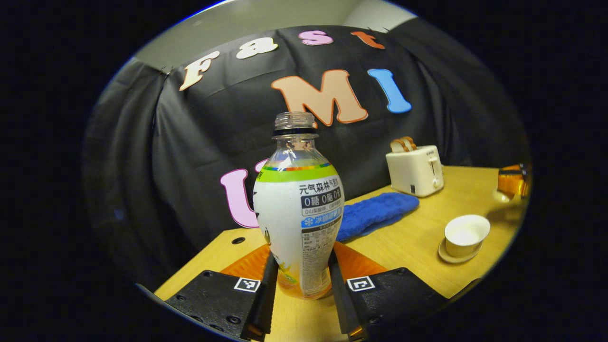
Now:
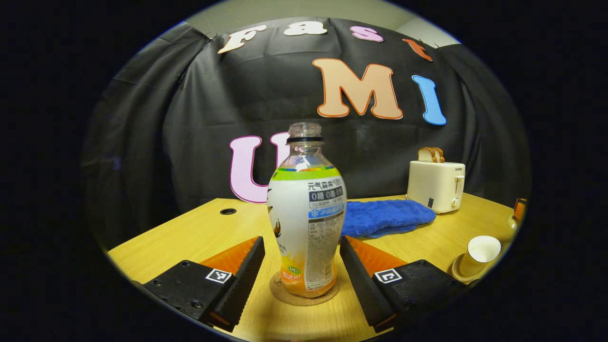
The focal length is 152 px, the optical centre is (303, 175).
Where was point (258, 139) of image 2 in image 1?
[244, 171]
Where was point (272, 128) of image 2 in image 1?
[254, 158]
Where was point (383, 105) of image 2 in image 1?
[347, 110]
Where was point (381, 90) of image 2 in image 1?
[342, 96]
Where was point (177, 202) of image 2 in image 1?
[191, 242]
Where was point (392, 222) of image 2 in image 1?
[375, 218]
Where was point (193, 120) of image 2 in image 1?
[179, 164]
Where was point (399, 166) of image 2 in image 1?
[377, 161]
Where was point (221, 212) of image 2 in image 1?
[232, 242]
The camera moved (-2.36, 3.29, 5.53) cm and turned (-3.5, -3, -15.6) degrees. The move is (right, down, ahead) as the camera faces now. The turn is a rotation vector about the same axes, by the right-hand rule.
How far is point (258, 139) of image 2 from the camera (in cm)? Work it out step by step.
Match in image 1: (244, 171)
Lens distortion: too large to triangulate
Depth ≈ 52.4 cm
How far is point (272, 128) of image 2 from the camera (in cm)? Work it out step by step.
Match in image 1: (254, 158)
Lens distortion: too large to triangulate
Depth ≈ 51.3 cm
